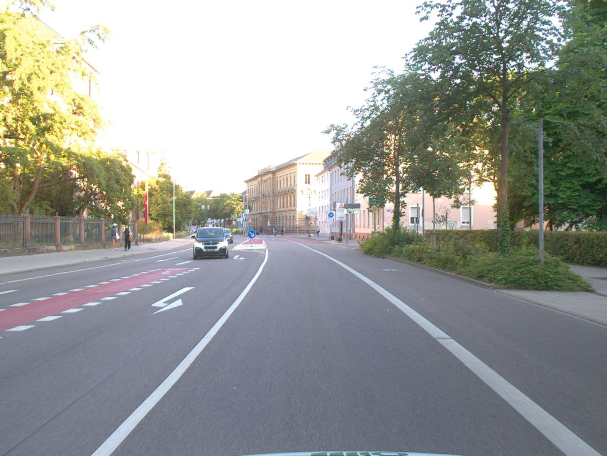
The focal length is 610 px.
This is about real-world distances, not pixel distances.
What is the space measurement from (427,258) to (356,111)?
42.4 ft

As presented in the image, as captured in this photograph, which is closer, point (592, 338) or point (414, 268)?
point (592, 338)

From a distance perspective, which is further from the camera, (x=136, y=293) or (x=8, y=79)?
(x=8, y=79)

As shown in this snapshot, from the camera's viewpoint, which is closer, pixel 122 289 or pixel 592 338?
pixel 592 338

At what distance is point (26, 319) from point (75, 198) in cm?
4341

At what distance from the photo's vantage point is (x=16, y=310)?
12066 millimetres

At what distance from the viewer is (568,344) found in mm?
8254

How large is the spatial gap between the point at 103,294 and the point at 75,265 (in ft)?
48.4

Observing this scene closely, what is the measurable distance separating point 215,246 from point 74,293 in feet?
54.9

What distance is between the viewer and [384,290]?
1535cm

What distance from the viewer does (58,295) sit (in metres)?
14.8

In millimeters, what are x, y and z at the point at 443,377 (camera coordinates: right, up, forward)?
(1452, -1471, 6295)

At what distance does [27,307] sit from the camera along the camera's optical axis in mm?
12448

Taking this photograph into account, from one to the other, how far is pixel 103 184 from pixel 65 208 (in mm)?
7160

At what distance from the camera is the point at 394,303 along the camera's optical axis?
41.5 feet

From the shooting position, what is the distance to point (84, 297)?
14040 mm

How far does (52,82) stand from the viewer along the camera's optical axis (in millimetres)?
33098

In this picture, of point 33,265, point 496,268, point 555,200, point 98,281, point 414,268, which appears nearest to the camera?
point 496,268

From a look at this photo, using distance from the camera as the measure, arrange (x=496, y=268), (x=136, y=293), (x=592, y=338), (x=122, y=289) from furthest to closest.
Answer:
1. (x=496, y=268)
2. (x=122, y=289)
3. (x=136, y=293)
4. (x=592, y=338)

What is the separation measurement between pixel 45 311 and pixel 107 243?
34.4m

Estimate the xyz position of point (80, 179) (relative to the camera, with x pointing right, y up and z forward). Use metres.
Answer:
(-16.45, 3.44, 45.82)

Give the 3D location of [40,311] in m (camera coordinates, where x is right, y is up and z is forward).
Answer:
(-4.96, -1.50, 11.75)

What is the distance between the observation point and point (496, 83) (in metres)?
18.3
